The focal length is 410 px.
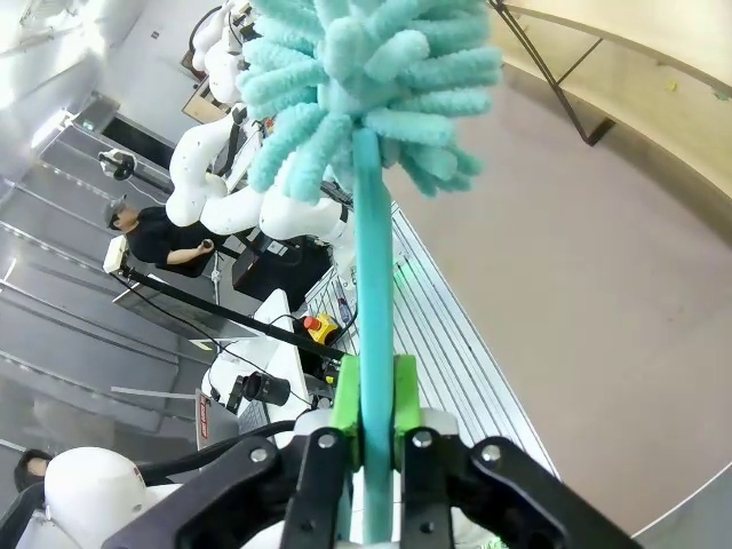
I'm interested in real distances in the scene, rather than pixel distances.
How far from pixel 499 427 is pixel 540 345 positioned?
0.229 m

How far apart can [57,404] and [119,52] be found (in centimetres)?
528.6

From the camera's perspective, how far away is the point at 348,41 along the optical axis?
90 millimetres

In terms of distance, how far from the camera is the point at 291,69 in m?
0.108

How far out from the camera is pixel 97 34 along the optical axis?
3437 mm

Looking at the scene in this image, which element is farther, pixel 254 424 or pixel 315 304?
pixel 315 304

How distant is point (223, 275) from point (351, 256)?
10.353 ft

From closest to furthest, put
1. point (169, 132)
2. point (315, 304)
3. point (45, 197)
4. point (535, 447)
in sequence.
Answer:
point (535, 447), point (315, 304), point (45, 197), point (169, 132)

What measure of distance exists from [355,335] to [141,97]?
20.526ft

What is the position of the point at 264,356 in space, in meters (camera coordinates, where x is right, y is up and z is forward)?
(-0.319, -0.231, 1.261)

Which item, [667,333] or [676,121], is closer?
[676,121]

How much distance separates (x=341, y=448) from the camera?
0.097 metres

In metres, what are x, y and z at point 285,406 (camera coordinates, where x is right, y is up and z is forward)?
(-0.228, -0.349, 1.114)

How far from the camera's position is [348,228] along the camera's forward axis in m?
1.127

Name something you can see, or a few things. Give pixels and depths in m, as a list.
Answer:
- turquoise fluffy duster (366, 70): 0.097 m

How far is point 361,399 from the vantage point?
11.6 centimetres

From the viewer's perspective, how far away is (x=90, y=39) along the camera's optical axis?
10.866 feet

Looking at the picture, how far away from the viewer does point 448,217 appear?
34.94 inches
